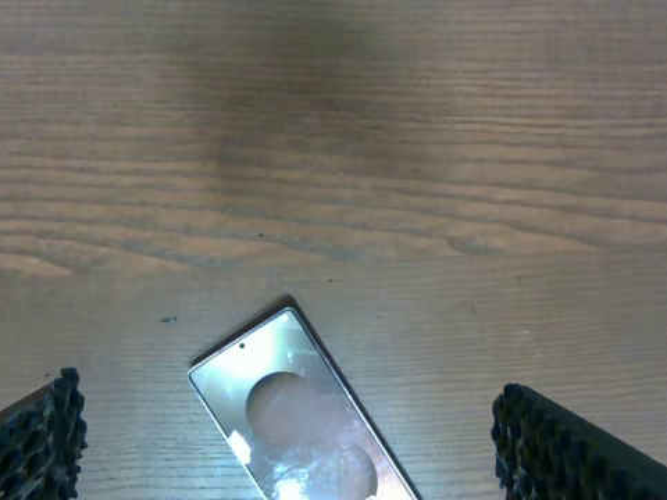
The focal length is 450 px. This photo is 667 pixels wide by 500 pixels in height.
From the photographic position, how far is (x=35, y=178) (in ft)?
0.88

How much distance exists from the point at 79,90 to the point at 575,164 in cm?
33.2

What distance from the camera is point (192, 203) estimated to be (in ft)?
0.92

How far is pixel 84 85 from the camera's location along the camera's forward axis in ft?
0.90

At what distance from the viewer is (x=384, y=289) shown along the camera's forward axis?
0.967 feet

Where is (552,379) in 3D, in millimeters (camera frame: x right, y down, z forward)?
(144, 86, 307)

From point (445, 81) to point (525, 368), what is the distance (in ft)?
0.65

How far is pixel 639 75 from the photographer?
0.33 metres

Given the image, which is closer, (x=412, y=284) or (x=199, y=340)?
(x=199, y=340)

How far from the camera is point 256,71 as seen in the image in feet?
0.96

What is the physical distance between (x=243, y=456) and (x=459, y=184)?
0.725 feet

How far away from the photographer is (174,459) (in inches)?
10.62

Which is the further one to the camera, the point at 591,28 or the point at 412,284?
the point at 591,28

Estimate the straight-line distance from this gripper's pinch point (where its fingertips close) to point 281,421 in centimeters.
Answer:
19.8

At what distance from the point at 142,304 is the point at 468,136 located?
0.784 feet

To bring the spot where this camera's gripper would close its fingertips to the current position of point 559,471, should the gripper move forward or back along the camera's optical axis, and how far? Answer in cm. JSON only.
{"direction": "back", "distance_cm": 1.8}

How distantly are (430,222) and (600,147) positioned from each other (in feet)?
0.44

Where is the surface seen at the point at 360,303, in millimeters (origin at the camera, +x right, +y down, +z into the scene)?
(17, 34, 292)

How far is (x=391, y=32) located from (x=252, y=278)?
0.619ft

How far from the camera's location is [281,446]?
0.28m

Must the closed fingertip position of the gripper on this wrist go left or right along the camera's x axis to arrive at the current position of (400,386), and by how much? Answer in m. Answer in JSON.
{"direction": "right", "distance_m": 0.050}

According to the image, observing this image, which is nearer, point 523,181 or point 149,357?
point 149,357

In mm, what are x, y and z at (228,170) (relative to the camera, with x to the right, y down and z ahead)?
(-68, -51, 285)

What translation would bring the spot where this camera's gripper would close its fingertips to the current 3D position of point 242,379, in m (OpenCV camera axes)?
(-0.048, 0.045, 0.175)

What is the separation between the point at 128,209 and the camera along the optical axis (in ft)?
0.90
